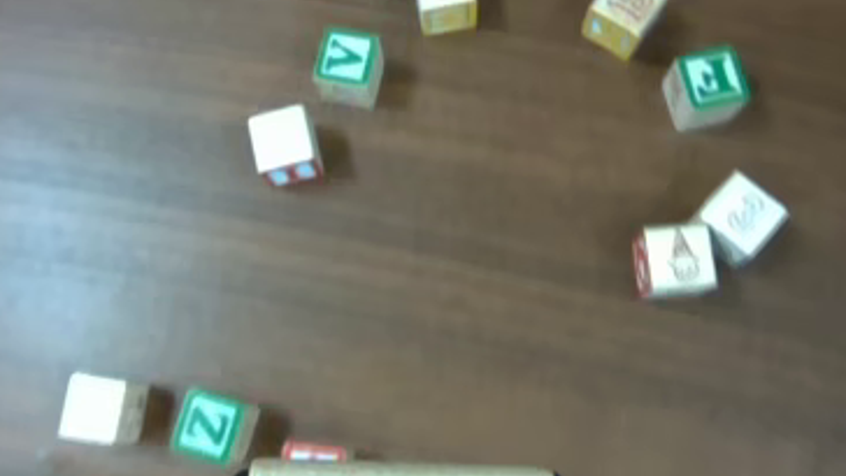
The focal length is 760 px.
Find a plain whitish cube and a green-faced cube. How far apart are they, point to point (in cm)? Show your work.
Plain whitish cube: at (744, 217), depth ≈ 35.6 cm
Green-faced cube: at (710, 91), depth ≈ 37.1 cm
Gap in the image plane ≈ 6.3 cm
Depth gap = 37.1 - 35.6 = 1.5 cm
Distance = √(gap in the image plane² + depth gap²) = √(6.3² + 1.5²) = 6.5 cm
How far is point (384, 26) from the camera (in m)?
0.427
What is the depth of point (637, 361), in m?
0.375
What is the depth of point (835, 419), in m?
0.362
